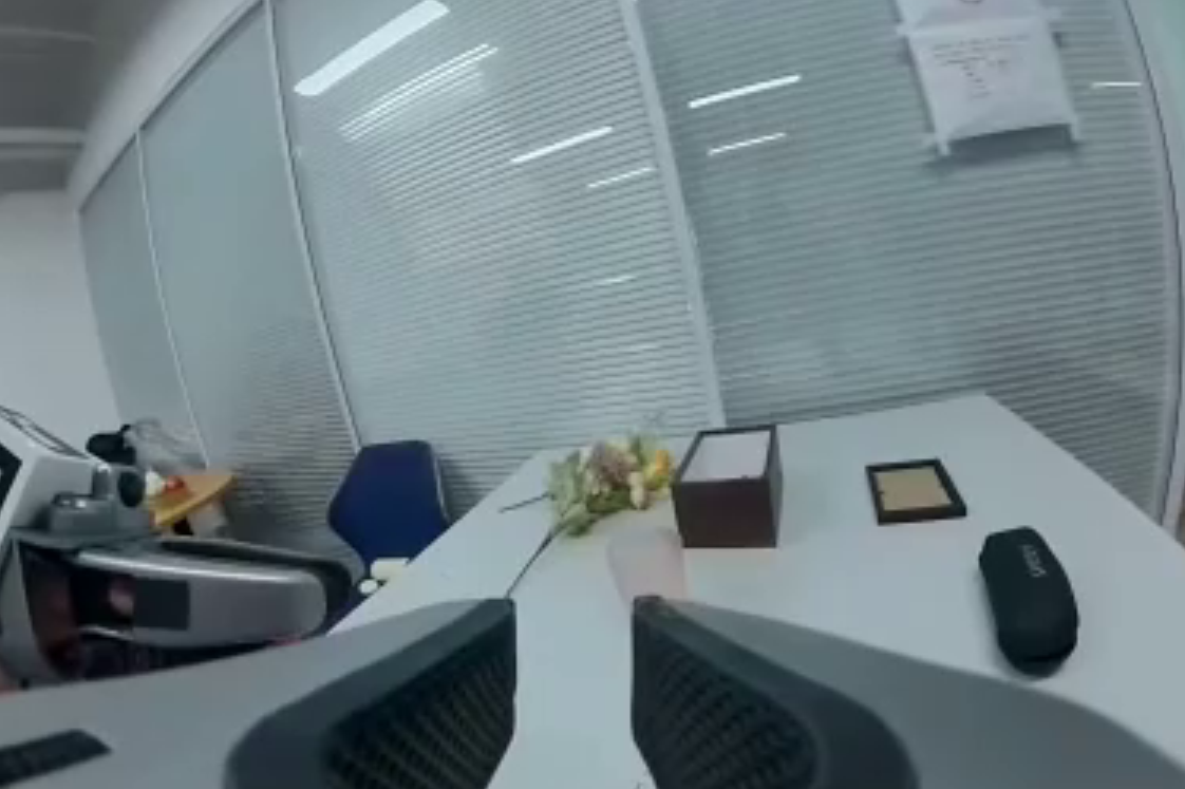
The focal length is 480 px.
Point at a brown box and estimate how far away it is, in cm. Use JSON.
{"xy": [714, 511], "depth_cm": 57.5}
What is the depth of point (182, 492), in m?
1.45
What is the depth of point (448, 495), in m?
1.37
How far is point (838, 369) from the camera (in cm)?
92.1
